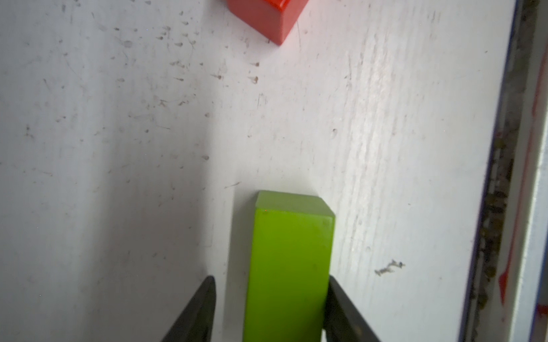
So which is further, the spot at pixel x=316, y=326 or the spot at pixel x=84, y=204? The spot at pixel x=84, y=204 is more distant.
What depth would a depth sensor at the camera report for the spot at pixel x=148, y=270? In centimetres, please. Somewhere near 11.6 cm.
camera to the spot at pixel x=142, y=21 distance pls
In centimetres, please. The spot at pixel x=142, y=21 sits about 10.3 cm away.
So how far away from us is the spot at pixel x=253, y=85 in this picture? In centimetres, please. Close to 10.5 cm.
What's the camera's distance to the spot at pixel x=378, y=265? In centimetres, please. Maybe 11.4 cm.
